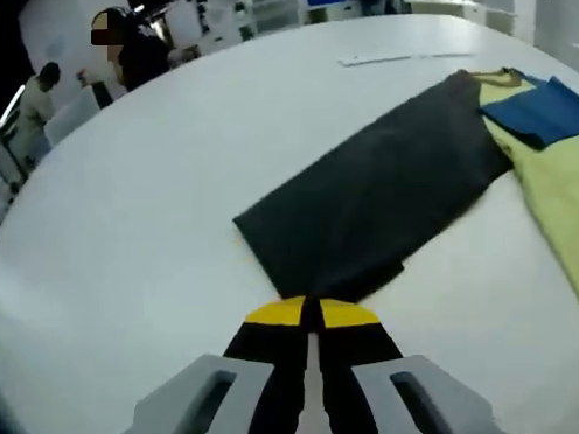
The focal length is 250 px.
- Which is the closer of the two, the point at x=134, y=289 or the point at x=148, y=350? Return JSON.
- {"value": "point at x=148, y=350"}
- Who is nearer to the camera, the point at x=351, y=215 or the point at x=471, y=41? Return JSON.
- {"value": "point at x=351, y=215"}
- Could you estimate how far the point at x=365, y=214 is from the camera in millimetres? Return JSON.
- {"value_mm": 162}
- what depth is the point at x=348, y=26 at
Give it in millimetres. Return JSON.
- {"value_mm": 603}
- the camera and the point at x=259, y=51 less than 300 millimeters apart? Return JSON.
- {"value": false}
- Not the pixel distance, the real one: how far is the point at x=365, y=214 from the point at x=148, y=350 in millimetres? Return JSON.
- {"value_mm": 193}
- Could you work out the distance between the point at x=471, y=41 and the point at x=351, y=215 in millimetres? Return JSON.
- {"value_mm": 622}
